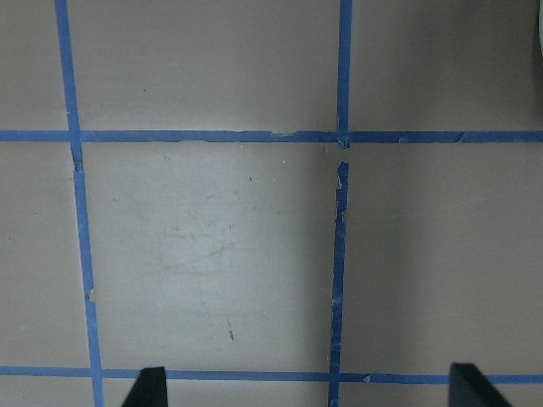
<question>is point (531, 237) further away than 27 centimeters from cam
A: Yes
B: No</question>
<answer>A</answer>
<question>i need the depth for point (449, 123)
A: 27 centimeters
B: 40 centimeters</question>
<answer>B</answer>
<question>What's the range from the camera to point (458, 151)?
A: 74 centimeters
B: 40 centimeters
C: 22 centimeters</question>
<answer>B</answer>
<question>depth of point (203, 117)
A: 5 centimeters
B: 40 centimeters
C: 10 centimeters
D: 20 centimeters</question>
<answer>B</answer>
